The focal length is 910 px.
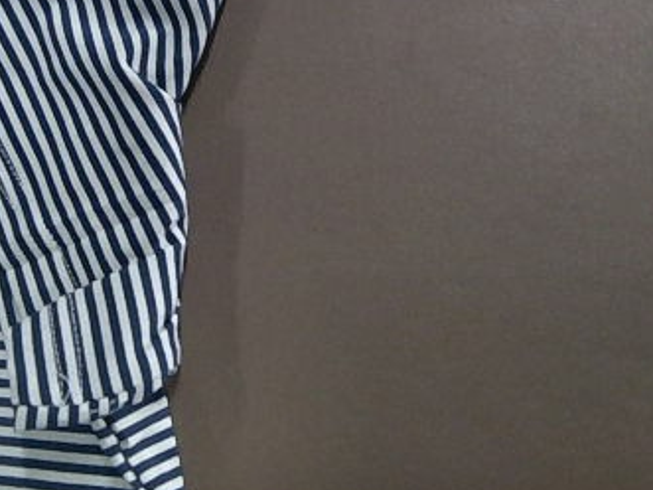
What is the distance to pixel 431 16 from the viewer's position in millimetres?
310

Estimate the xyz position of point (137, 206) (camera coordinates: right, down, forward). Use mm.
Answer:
(-63, -13, 297)

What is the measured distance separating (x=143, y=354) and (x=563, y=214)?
0.138m

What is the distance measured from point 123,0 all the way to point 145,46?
23 mm

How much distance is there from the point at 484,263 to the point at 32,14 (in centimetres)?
18.1

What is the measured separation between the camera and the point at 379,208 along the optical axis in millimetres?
300

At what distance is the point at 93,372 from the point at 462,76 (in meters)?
0.152

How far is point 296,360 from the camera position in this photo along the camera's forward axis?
0.967 feet

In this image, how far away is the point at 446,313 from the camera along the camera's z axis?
0.291 meters

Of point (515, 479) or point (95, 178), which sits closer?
point (515, 479)

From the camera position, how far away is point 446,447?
0.283 m

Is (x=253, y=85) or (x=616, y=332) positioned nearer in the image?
(x=616, y=332)

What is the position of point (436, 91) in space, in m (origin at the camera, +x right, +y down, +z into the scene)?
(0.036, -0.050, 0.305)

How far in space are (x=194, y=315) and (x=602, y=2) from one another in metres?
0.167

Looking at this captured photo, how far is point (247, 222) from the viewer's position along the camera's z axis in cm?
30.6

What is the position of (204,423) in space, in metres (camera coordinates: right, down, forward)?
(-0.040, 0.058, 0.295)

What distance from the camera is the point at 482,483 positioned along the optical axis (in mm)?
280

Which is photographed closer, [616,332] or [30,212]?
[616,332]

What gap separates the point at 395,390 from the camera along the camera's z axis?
0.947 ft

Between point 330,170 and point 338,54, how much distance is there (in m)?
0.041

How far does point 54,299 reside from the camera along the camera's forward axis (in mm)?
296
